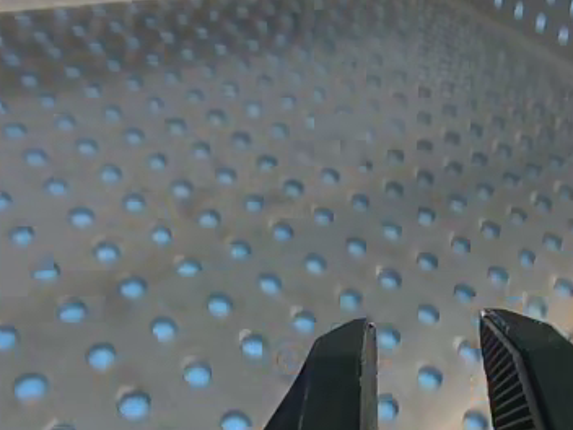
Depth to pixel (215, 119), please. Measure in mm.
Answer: About 245 millimeters
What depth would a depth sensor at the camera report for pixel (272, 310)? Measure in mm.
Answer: About 179 millimeters
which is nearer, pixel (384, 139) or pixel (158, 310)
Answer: Pixel (158, 310)
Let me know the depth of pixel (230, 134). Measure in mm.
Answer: About 240 millimeters
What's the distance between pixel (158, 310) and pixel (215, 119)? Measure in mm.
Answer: About 94 millimeters
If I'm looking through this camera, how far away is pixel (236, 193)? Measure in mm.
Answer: About 215 millimeters
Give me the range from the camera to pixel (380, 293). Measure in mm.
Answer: About 189 millimeters
